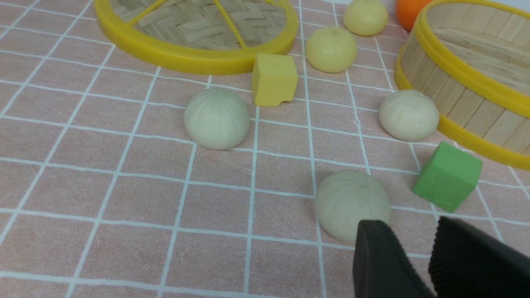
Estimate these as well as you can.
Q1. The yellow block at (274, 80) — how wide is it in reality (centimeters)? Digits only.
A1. 4.3

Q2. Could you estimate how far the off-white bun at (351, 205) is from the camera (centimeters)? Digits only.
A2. 25.2

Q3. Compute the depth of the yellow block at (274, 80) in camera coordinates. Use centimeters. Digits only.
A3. 33.2

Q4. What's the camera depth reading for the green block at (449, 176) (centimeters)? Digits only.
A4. 28.7

